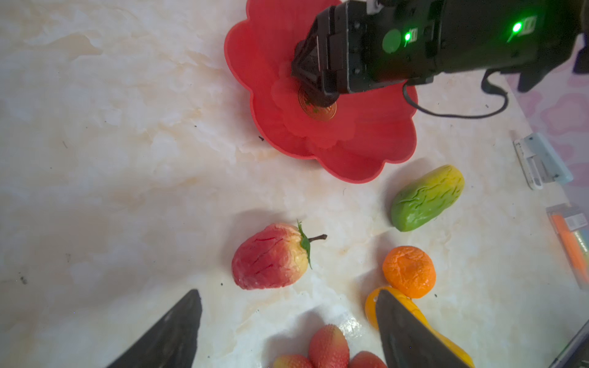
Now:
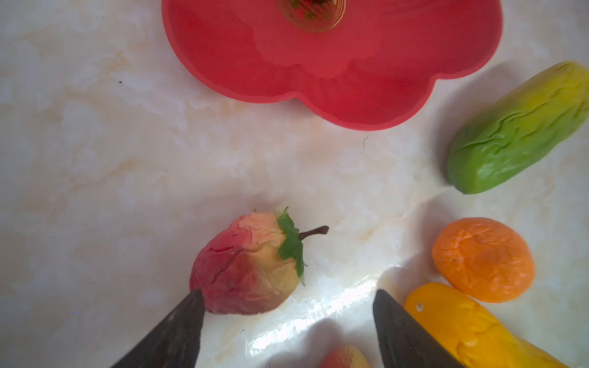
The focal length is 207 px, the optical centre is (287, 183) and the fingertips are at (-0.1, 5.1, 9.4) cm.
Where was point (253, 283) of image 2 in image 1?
[286, 261]
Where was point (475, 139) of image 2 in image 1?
[405, 198]
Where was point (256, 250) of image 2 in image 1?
[289, 241]
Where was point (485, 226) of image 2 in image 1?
[411, 249]
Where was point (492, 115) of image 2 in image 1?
[414, 186]
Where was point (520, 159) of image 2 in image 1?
[427, 213]
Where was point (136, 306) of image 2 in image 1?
[184, 282]
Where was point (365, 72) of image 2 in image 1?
[346, 149]
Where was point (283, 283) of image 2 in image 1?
[301, 265]
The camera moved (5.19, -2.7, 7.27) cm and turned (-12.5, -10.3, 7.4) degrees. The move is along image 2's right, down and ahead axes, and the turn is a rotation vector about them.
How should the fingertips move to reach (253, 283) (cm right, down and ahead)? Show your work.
Same point in image 1: (286, 261)
Lens distortion: small
With the camera's turn undone = (286, 261) rotated by (12.5, 10.3, -7.4) degrees = (330, 211)
Shift in x = 330 - 253 = 77 px
Pixels from centre = 330 - 287 = 43 px
Depth = (focal length · move right - pixels from centre · move ahead) / shift = (207 · 5.19 - 43 · 7.27) / 77 = (1074.33 - 312.61) / 77 = 761.72 / 77 = 9.9 cm
Right of the camera ≈ -1.6 cm
Down from the camera ≈ 4.4 cm
From the fingertips = (right, down, depth) - fingertips = (-1.6, 4.4, 9.9) - (-0.1, 5.1, 9.4) = (-1.5, -0.7, 0.5) cm
Between the fingers? maybe
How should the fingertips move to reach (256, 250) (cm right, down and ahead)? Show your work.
Same point in image 1: (289, 241)
Lens distortion: small
With the camera's turn undone = (289, 241) rotated by (12.5, 10.3, -7.4) degrees = (331, 192)
Shift in x = 331 - 256 = 75 px
Pixels from centre = 331 - 287 = 44 px
Depth = (focal length · move right - pixels from centre · move ahead) / shift = (207 · 5.19 - 44 · 7.27) / 75 = (1074.33 - 319.88) / 75 = 754.45 / 75 = 10.1 cm
Right of the camera ≈ -1.5 cm
Down from the camera ≈ 3.0 cm
From the fingertips = (right, down, depth) - fingertips = (-1.5, 3.0, 10.1) - (-0.1, 5.1, 9.4) = (-1.4, -2.1, 0.7) cm
Between the fingers? maybe
